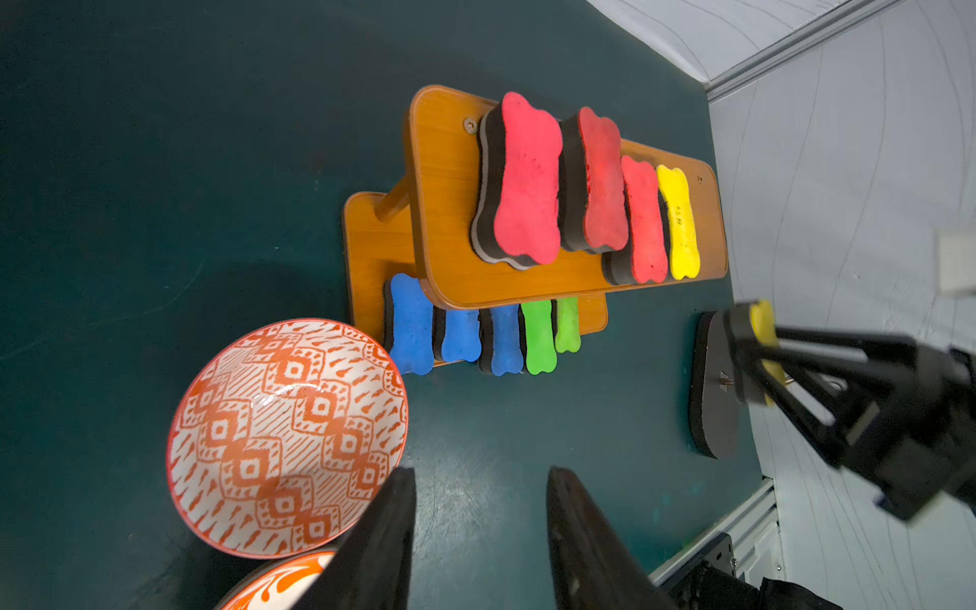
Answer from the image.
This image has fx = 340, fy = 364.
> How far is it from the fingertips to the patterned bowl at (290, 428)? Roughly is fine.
0.18 meters
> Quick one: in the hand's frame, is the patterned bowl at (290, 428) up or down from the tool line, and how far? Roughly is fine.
0.08 meters down
